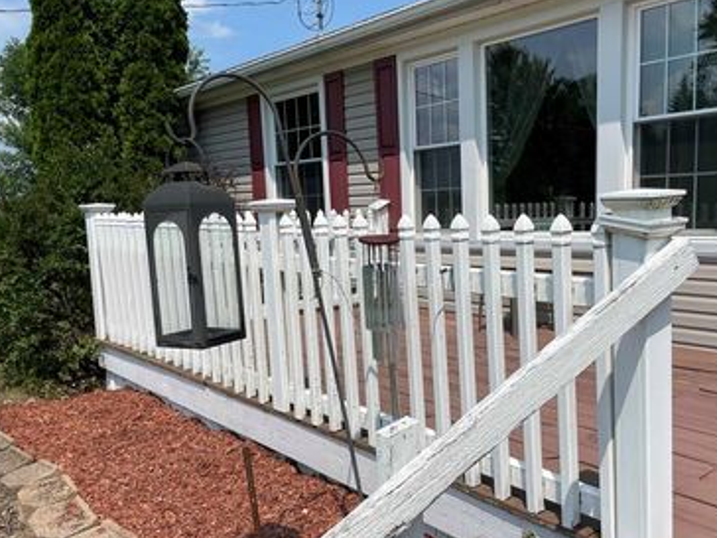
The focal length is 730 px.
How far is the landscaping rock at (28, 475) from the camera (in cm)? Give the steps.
Opposite edges: (1, 483), (55, 465)
True size ≈ 29.4 cm
Size in pixels = √((55 − 1)² + (483 − 465)²) = 57 px
Depth = focal length × true size ÷ size in pixels = 730 × 29.4 ÷ 57 = 376.5 cm
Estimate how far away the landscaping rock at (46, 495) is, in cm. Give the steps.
Opposite edges: (18, 501), (72, 484)
True size ≈ 27.7 cm
Size in pixels = √((72 − 18)² + (501 − 484)²) = 57 px
Depth = focal length × true size ÷ size in pixels = 730 × 27.7 ÷ 57 = 354.8 cm
